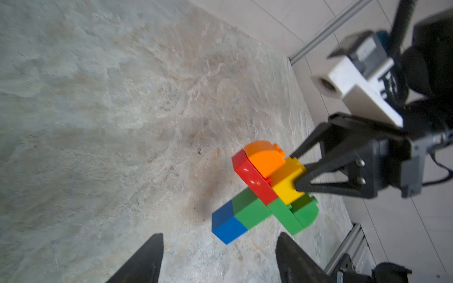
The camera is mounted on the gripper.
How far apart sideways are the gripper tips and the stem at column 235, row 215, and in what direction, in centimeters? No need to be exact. 2 cm right
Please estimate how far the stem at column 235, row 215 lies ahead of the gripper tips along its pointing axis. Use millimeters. ~80 mm
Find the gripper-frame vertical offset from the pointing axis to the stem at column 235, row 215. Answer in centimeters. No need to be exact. 7 cm down
